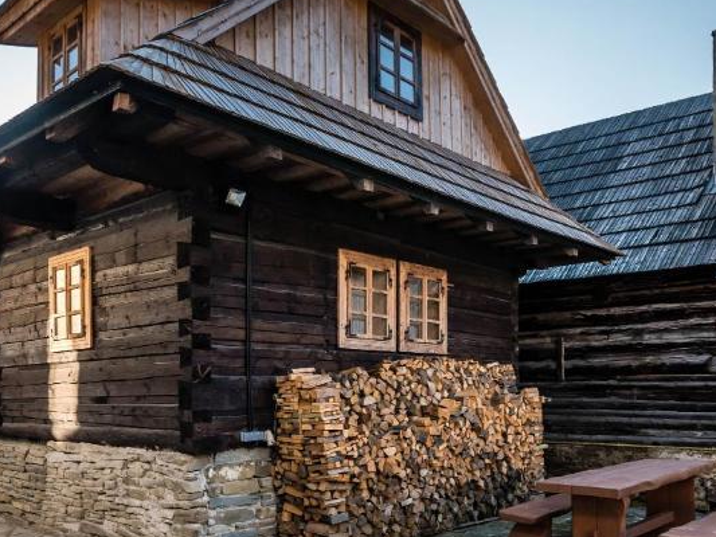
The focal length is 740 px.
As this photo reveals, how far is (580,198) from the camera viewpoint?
1274 centimetres

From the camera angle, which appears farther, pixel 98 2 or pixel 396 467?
pixel 98 2

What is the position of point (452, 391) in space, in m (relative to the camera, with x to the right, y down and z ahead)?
(1.04, 1.37, 8.16)

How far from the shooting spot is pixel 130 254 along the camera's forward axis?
7017 millimetres

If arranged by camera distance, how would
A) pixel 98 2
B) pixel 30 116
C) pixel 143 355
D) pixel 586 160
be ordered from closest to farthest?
pixel 30 116 → pixel 143 355 → pixel 98 2 → pixel 586 160

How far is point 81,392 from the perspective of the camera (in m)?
7.59

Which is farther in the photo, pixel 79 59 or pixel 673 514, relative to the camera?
pixel 79 59

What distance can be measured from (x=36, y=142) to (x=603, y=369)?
8295 millimetres

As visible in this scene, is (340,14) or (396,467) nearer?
(396,467)

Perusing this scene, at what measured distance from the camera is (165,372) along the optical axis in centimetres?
647

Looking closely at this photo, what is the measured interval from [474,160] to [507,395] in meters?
3.49

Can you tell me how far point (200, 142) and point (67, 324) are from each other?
2948mm

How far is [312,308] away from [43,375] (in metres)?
3.27

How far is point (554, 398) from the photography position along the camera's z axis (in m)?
11.2

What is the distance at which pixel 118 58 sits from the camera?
538 cm

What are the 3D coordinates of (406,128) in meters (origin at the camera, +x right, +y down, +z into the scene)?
(0.61, -1.77, 9.44)

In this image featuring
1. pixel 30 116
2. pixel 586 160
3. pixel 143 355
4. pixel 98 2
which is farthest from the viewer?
pixel 586 160

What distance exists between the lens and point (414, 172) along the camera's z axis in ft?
24.5

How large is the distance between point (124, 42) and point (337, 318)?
422cm

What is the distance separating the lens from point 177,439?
6.28 m

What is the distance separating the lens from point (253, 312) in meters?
6.79

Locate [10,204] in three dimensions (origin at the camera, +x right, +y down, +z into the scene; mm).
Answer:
(-3405, -620, 7395)

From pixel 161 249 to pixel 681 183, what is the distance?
8.45 metres
